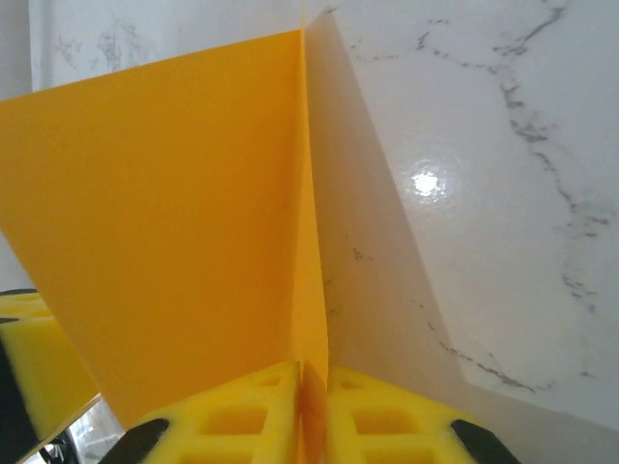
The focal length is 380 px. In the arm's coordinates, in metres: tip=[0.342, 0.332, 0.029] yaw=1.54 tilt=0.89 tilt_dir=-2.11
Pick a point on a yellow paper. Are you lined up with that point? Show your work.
Yellow paper: pixel (158, 217)
Spot straight below the gripper: (351, 366)
Offset right in the picture ~ -0.034 m
Offset up in the picture ~ 0.041 m
Picture right, in the arm's axes = (cos(yaw), sin(yaw)) = (cos(1.54), sin(1.54)) = (0.031, 1.000)
Picture up, in the arm's axes = (-sin(yaw), cos(yaw)) = (-1.000, 0.031)
Move = offset right * picture right + offset up * picture up = -0.034 * (0.031, 1.000) + 0.041 * (-1.000, 0.031) = (-0.042, -0.033) m
Goal = tip + move = (0.342, 0.332) + (-0.042, -0.033) = (0.300, 0.299) m
Distance to move = sqrt((-0.042)**2 + (-0.033)**2) = 0.053 m
Lined up (within 0.02 m)? 0.053 >= 0.02, so no
